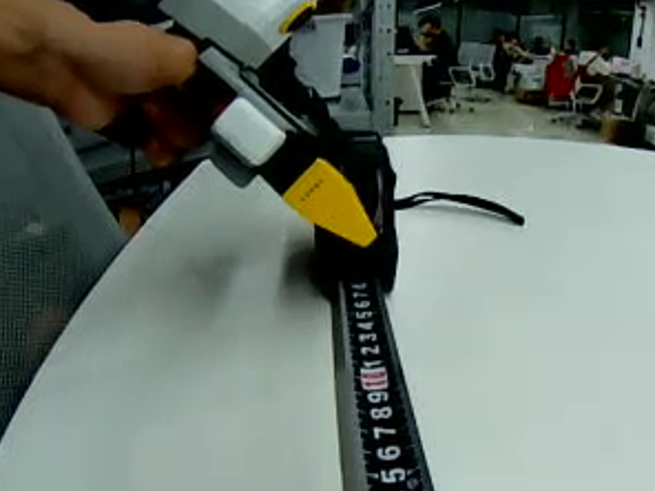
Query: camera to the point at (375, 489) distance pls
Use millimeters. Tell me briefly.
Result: The point at (375, 489) appears at a camera distance of 131 mm.
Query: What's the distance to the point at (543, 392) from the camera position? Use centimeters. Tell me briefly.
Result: Measured from the camera, the point at (543, 392) is 18.3 cm away.
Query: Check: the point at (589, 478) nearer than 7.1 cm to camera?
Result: No.
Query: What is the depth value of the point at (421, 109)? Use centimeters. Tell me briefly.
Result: The point at (421, 109) sits 433.6 cm from the camera.
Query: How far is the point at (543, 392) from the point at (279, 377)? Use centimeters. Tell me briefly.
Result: The distance of the point at (543, 392) from the point at (279, 377) is about 12.2 cm.
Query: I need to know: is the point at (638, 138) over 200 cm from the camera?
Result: Yes.
